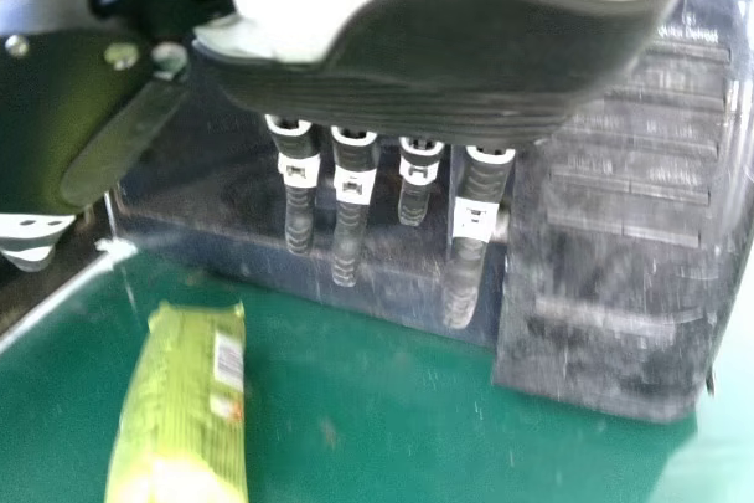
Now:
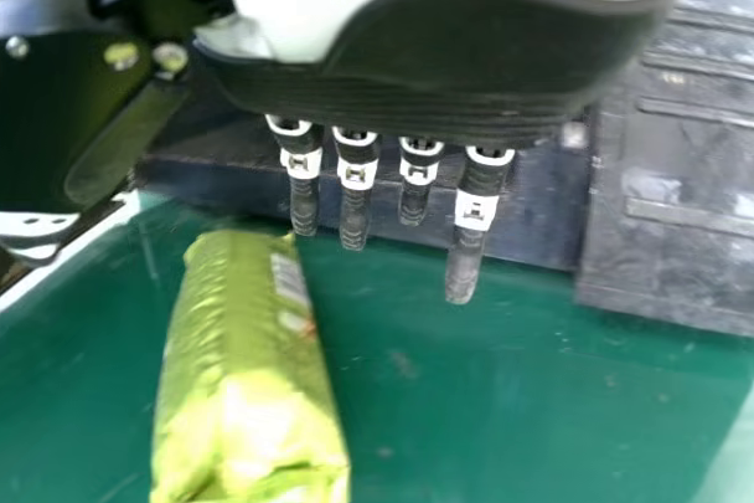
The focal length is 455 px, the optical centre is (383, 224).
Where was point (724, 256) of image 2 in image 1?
[630, 354]
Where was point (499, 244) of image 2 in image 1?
[433, 318]
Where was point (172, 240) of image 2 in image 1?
[146, 295]
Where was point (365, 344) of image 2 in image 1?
[299, 412]
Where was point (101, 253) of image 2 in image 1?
[81, 305]
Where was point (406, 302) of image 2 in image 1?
[342, 372]
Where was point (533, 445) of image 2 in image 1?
out of view
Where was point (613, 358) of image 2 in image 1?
[520, 437]
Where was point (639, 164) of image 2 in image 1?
[547, 271]
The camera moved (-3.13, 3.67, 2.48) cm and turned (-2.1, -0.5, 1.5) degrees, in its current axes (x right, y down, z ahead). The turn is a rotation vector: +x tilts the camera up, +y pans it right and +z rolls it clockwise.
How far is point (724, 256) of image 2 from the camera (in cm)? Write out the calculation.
Same point in image 1: (630, 354)
Lens distortion: too large to triangulate
Depth ≈ 16.4 cm
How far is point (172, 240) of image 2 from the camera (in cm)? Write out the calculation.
Same point in image 1: (146, 295)
Lens distortion: too large to triangulate
Depth ≈ 29.9 cm
